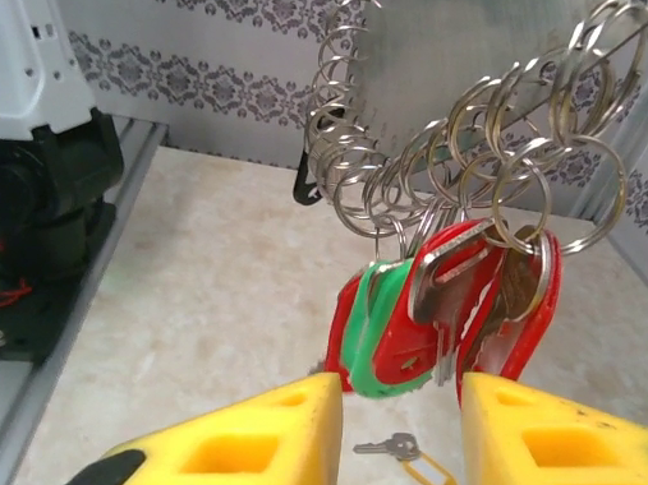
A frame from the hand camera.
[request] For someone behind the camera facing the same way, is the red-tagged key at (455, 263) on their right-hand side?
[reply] Yes
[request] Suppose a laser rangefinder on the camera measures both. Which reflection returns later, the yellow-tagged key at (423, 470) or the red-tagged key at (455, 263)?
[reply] The yellow-tagged key
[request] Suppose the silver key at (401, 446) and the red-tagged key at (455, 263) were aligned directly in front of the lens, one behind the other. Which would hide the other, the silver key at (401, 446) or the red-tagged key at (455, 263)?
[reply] The red-tagged key
